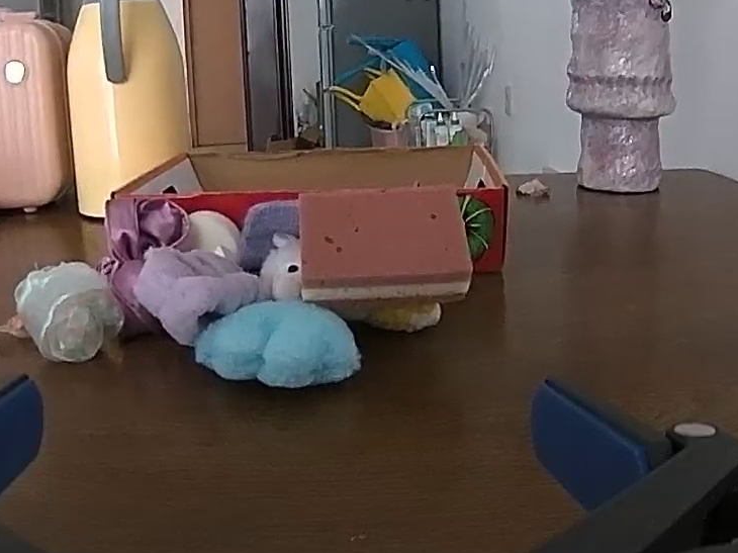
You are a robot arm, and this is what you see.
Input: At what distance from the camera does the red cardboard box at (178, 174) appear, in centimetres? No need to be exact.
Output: 80 centimetres
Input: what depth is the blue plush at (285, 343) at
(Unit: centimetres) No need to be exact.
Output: 41 centimetres
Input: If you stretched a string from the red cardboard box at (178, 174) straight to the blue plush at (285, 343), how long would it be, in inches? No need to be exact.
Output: 17 inches
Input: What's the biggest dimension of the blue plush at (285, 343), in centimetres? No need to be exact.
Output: 9 centimetres
